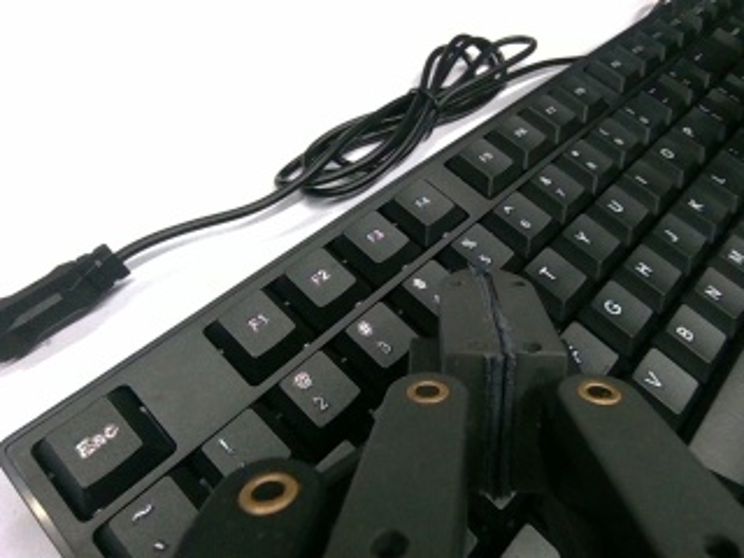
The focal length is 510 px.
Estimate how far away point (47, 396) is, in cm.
12.2
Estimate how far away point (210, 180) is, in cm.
16.8
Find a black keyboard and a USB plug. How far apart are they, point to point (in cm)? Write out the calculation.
Black keyboard: at (682, 201), depth ~ 16.5 cm
USB plug: at (24, 317), depth ~ 12.2 cm
Gap across the image ~ 18.4 cm
Depth gap = 16.5 - 12.2 = 4.3 cm
Distance = sqrt(gap across the image**2 + depth gap**2) = sqrt(18.4**2 + 4.3**2) = 18.9 cm
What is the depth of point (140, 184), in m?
0.163
